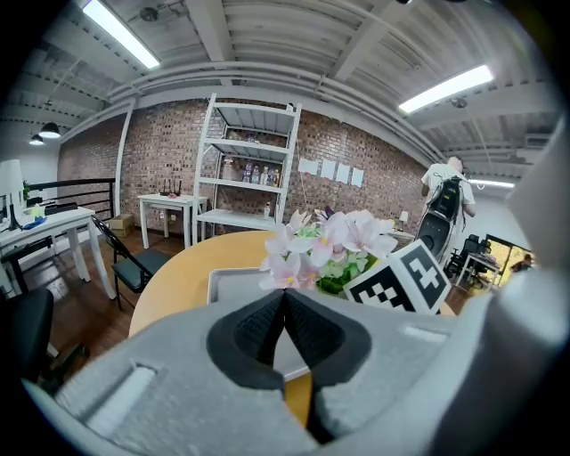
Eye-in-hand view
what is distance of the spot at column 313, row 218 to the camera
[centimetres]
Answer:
about 221.8 cm
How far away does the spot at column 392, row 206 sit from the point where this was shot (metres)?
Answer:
about 2.328 m
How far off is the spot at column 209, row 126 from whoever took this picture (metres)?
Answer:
about 1.620 m
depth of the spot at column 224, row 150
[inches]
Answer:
about 64.2 in
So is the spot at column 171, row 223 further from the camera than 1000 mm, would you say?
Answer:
yep
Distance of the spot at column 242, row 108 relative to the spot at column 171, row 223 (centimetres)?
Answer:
about 209.2 cm
